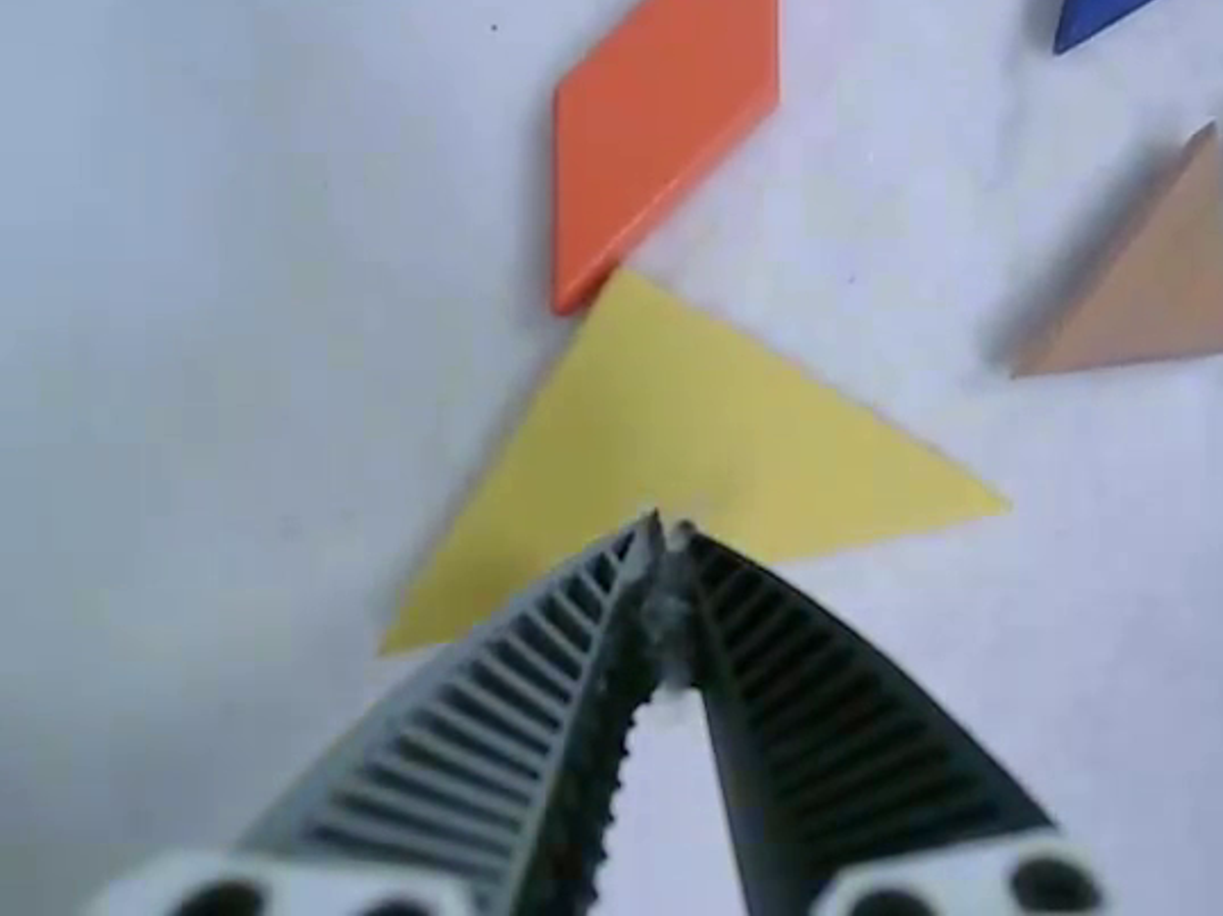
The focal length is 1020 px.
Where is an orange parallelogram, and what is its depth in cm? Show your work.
Pixel: (674, 85)
Endpoints: (603, 36), (726, 154)
Apparent span = √((726 − 603)² + (154 − 36)²) = 170 px
Real span ≈ 2.6 cm
Distance from the camera = focal length × real span ÷ apparent span = 1020 × 2.6 ÷ 170 = 15.6 cm
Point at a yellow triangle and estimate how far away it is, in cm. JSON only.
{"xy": [683, 460], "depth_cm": 14.7}
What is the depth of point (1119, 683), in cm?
15.1
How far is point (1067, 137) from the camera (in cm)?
15.7
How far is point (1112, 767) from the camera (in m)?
0.150
